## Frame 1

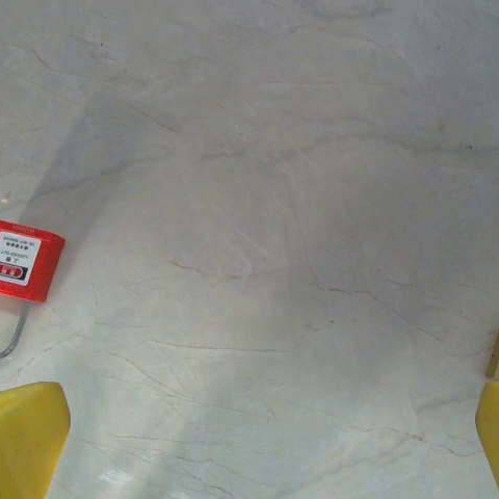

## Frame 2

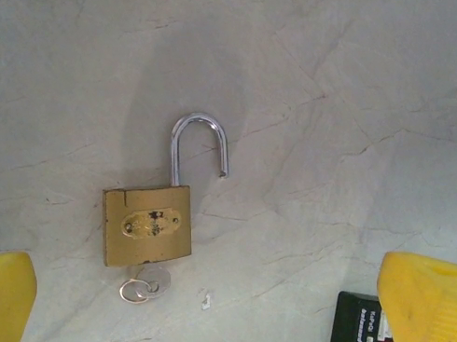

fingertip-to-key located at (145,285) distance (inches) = 4.9
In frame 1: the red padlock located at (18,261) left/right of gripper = left
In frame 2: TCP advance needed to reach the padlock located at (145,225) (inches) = 3.3
